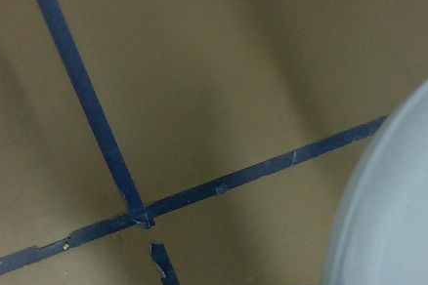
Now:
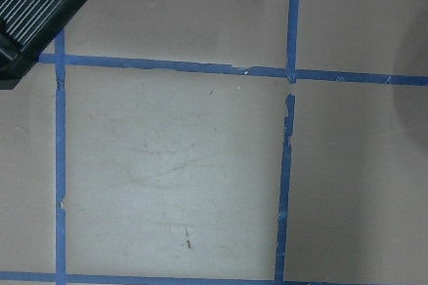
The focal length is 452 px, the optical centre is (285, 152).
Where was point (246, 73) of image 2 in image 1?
[67, 247]
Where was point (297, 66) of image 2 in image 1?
[146, 200]
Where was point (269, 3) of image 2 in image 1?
[48, 125]
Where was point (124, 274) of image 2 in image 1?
out of view
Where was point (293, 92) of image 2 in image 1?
[157, 239]
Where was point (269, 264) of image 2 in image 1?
out of view
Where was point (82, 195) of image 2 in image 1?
out of view
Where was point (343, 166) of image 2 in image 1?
out of view
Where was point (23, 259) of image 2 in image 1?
out of view
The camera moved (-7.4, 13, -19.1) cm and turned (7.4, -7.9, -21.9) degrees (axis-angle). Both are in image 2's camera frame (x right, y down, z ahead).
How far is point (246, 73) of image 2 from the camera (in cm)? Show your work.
Match in image 1: (67, 247)
Lens distortion: small
With the camera's turn undone = (67, 247) rotated by (-7.4, 7.9, 21.9) degrees = (105, 226)
Shift in y = 226 - 73 = 153 px
Pixels from centre = 226 - 152 = 74 px
Depth = (focal length * move down - pixels from centre * move ahead) / shift = (452 * 13 - 74 * (-19.1)) / 153 = (5876 - (-1413.4)) / 153 = 7289.4 / 153 = 47.6 cm
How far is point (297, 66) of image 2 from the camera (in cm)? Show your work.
Match in image 1: (146, 200)
Lens distortion: small
With the camera's turn undone = (146, 200) rotated by (-7.4, 7.9, 21.9) degrees = (190, 213)
Shift in y = 213 - 66 = 147 px
Pixels from centre = 213 - 152 = 61 px
Depth = (focal length * move down - pixels from centre * move ahead) / shift = (452 * 13 - 61 * (-19.1)) / 147 = (5876 - (-1165.1)) / 147 = 7041.1 / 147 = 47.9 cm
